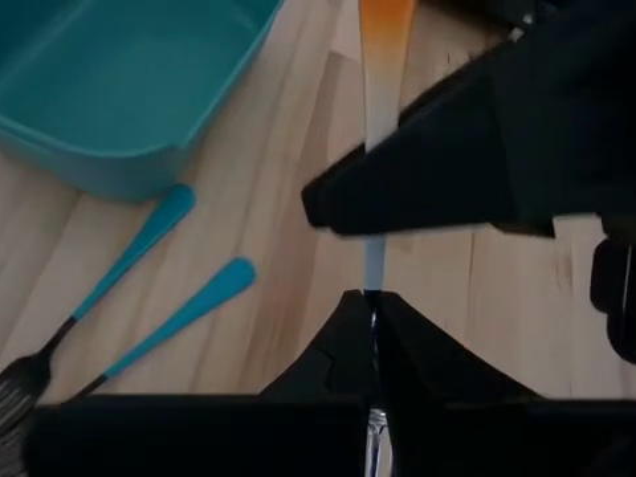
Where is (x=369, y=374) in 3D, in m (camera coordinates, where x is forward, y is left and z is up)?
(0.066, -0.008, -0.021)

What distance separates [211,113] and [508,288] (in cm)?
23.4

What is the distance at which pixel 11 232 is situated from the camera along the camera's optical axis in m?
0.236

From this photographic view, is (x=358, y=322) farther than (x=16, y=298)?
No

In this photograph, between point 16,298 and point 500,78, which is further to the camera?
point 16,298

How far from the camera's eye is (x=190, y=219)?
10.40 inches

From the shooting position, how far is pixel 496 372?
2.56 inches

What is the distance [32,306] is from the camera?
227 mm

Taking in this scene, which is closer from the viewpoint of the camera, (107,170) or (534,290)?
(107,170)

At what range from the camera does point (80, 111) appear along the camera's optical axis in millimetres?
267

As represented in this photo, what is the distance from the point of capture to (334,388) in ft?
0.198

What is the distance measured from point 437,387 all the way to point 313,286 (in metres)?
0.209

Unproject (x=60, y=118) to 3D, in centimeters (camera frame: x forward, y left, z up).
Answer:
(26.2, 15.3, 7.1)

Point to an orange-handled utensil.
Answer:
(379, 80)

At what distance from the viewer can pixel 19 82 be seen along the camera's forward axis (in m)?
0.263

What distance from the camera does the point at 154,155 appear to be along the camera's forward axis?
0.656 feet

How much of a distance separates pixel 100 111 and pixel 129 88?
2.5 cm

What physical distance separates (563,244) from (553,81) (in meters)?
0.308
